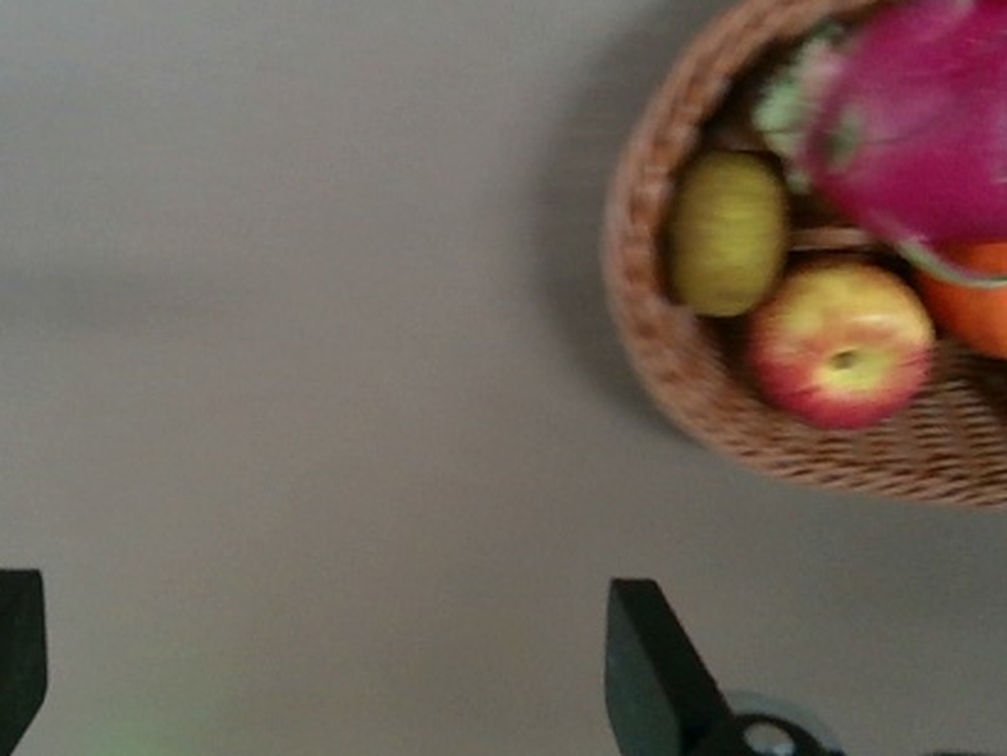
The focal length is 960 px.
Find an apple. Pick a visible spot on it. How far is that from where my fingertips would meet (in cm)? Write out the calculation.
Where the fingertips would meet: at (327, 632), depth: about 16.4 cm
Apple: at (840, 341), depth: about 39.1 cm
Ahead = object depth - fingertip depth = 39.1 - 16.4 = 22.7 cm
Right of the fingertips: about 19.7 cm
Down from the fingertips: about -3.4 cm
Total distance = sqrt(ahead^2 + right^2 + down^2) = sqrt(22.7^2 + 19.7^2 + (-3.4)^2) = 30.2 cm
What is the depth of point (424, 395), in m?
0.49
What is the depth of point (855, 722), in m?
0.53
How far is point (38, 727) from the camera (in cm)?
57.7
